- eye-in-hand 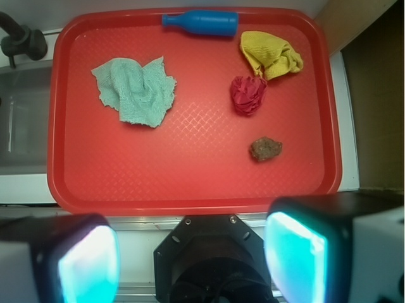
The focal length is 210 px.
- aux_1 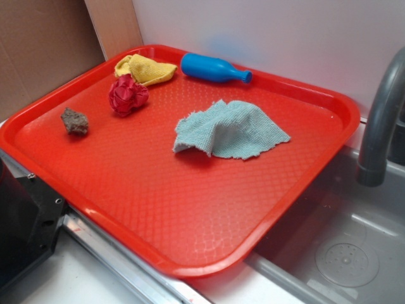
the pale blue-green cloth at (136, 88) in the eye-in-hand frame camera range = 30 cm
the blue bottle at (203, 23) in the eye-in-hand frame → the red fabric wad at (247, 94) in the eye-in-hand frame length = 13 cm
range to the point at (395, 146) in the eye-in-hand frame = 25 cm
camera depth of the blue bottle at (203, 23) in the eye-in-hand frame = 30 cm
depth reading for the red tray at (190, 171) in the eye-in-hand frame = 30 cm
